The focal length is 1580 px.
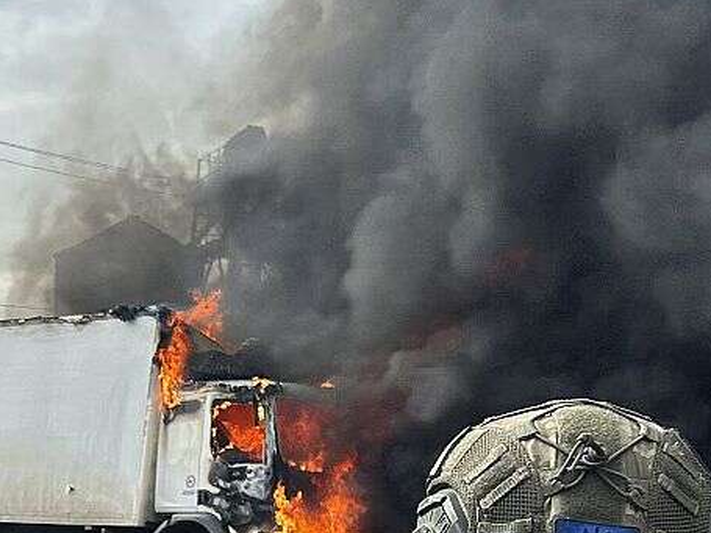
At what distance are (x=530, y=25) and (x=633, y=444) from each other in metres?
17.7

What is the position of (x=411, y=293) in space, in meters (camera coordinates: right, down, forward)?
(0.64, 0.31, 18.17)

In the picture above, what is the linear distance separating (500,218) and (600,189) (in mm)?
1202

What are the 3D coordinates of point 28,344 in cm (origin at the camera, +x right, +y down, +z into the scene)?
(-369, 88, 1782)

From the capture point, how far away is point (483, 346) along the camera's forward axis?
17.4 m

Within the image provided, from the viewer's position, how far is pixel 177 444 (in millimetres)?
16347

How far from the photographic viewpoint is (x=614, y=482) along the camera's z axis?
191cm

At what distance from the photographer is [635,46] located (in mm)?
18915

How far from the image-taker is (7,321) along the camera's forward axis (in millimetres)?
18054

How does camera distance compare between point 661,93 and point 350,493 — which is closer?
point 350,493

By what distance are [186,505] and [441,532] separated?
14345 millimetres

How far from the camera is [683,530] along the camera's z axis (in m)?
1.95

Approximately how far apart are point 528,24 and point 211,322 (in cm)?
527

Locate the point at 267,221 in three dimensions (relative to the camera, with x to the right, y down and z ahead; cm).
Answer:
(-119, -61, 2152)

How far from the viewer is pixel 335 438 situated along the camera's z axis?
1639cm

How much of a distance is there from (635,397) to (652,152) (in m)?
2.98

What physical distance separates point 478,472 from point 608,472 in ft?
0.53

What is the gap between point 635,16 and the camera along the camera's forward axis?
1921 cm

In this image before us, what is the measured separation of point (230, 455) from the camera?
15990mm
